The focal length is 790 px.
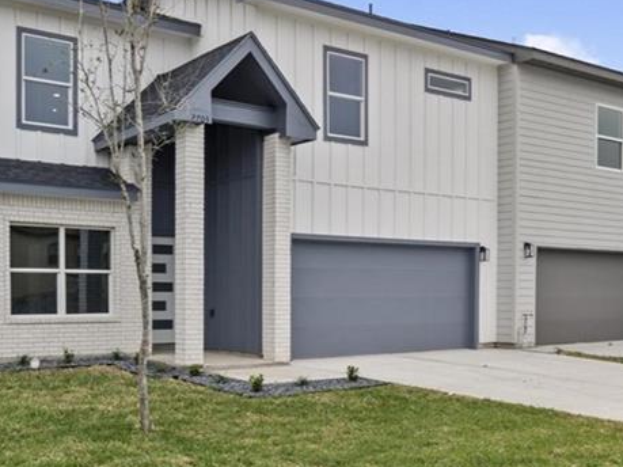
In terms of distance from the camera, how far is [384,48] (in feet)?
51.7

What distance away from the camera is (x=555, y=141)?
58.9 ft

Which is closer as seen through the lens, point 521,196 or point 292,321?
point 292,321

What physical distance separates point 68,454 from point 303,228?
832 centimetres

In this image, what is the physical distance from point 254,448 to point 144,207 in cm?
238

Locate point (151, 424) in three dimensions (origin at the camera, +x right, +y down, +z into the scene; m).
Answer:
(-1.55, 1.83, 7.66)

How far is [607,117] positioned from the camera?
62.6 ft

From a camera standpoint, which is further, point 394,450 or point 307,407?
point 307,407

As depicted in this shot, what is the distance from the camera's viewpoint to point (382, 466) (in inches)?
255

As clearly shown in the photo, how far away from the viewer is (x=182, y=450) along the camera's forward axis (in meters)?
6.79

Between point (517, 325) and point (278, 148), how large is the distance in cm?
729

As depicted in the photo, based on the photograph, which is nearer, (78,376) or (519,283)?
(78,376)

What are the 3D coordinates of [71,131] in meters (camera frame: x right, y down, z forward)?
(-4.00, -1.71, 13.03)

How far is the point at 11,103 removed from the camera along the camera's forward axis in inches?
491

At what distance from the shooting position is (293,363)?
44.1 ft

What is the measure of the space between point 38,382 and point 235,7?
7563 millimetres

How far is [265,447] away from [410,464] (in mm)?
1320

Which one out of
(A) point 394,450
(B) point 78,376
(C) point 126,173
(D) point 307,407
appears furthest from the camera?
(C) point 126,173

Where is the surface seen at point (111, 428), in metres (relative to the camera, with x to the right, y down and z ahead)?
(-1.91, 1.85, 7.57)

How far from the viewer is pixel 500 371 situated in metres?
13.1

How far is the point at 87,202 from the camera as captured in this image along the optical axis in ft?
41.2

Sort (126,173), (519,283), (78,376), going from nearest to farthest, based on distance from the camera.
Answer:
(78,376), (126,173), (519,283)

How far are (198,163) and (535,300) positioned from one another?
9009 millimetres
